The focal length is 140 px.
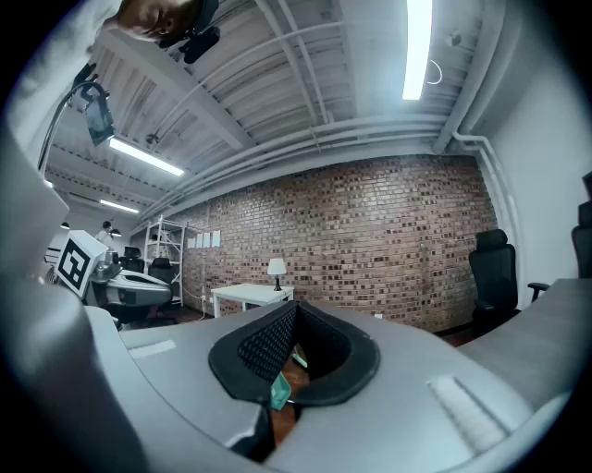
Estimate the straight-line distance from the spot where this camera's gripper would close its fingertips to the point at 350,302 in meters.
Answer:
1.657

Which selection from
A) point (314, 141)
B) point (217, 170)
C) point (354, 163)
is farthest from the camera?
point (217, 170)

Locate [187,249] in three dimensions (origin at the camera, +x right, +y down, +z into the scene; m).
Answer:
(-2.464, 0.369, 2.642)

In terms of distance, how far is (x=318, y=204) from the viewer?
179.1 cm

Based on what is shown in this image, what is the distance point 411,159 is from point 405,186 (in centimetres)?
46.1

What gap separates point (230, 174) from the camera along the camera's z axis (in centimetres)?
215.7

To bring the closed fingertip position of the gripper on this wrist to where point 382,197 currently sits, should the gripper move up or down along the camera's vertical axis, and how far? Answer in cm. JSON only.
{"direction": "up", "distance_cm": 49.8}

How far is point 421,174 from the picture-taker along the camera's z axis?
1.385 metres

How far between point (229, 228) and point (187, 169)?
1.773 m

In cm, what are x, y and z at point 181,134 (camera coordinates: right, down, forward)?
(-184.7, -158.5, 155.9)

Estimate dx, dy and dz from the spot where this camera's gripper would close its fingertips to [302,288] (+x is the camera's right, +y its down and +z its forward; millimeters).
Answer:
(75, 637, 1562)

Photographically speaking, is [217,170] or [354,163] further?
[217,170]

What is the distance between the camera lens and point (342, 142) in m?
1.582

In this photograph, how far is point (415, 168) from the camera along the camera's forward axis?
1420 millimetres

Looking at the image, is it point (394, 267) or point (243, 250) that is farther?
point (243, 250)

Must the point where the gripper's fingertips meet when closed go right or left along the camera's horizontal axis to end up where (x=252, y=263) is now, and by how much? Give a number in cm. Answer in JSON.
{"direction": "left", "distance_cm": 64.6}

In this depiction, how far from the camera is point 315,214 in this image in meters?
1.780

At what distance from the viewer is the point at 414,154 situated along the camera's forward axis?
1443 millimetres

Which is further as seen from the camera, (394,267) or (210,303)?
(210,303)

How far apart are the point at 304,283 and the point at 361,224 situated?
0.994 meters

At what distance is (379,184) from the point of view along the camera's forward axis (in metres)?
1.565

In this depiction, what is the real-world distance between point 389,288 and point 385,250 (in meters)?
0.433

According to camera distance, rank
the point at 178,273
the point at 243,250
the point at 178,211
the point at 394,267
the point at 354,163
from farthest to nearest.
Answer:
1. the point at 178,211
2. the point at 178,273
3. the point at 243,250
4. the point at 354,163
5. the point at 394,267

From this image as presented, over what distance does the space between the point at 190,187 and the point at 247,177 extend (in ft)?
4.407

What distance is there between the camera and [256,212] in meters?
2.112

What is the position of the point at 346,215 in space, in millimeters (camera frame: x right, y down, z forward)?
(598, -217, 1646)

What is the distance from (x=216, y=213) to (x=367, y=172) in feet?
8.648
